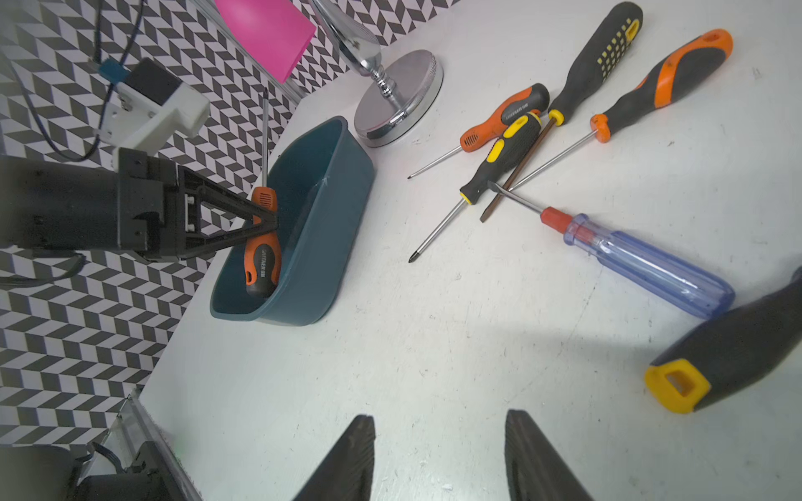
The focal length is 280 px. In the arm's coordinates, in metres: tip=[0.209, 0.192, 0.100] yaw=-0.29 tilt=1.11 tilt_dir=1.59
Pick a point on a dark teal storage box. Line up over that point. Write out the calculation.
Dark teal storage box: pixel (330, 211)
Going straight down, the gripper lands at: (505, 432)
Offset right in the image: about -0.138 m
Offset up in the image: about 0.184 m
Image right, in the arm's axes = (cos(yaw), sin(yaw)) = (cos(-0.29), sin(-0.29)) = (0.958, -0.286)
Image up, in the arm's axes = (-sin(yaw), cos(yaw)) = (0.286, 0.958)
Move = offset right * image right + offset up * image up = -0.138 * (0.958, -0.286) + 0.184 * (0.286, 0.958) = (-0.080, 0.216) m
Target = tip + move = (0.209, 0.192) + (-0.080, 0.216) = (0.129, 0.408) m
Distance to move = sqrt((-0.080)^2 + 0.216^2) = 0.230 m
Lined up before moving (within 0.02 m)? 0.230 >= 0.02, so no
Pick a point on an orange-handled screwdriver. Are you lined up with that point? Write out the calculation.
Orange-handled screwdriver: pixel (530, 99)
Going straight down, the gripper lands at: (505, 432)
Offset right in the image: about 0.063 m
Offset up in the image: about 0.219 m
Image right, in the arm's axes = (cos(yaw), sin(yaw)) = (cos(-0.29), sin(-0.29)) = (0.958, -0.286)
Image up, in the arm's axes = (-sin(yaw), cos(yaw)) = (0.286, 0.958)
Move = offset right * image right + offset up * image up = 0.063 * (0.958, -0.286) + 0.219 * (0.286, 0.958) = (0.123, 0.192) m
Target = tip + move = (0.209, 0.192) + (0.123, 0.192) = (0.332, 0.384) m
Distance to move = sqrt(0.123^2 + 0.192^2) = 0.228 m
Lined up (within 0.02 m)? 0.228 >= 0.02, so no
